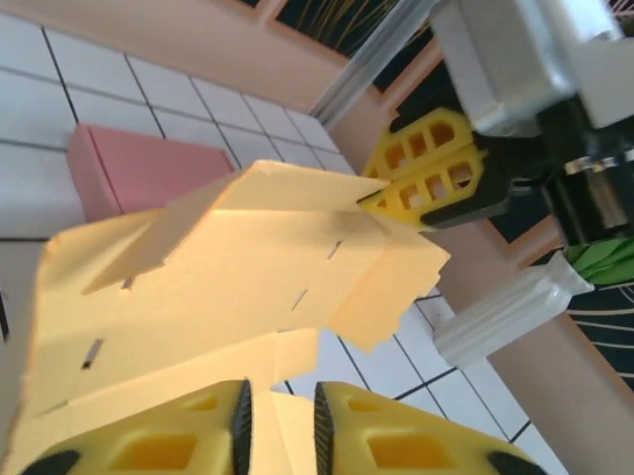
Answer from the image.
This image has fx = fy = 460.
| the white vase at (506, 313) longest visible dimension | 182 mm. |
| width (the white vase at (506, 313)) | 57 mm. |
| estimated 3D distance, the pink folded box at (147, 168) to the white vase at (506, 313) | 427 mm. |
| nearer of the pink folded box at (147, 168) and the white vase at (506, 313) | The pink folded box. |
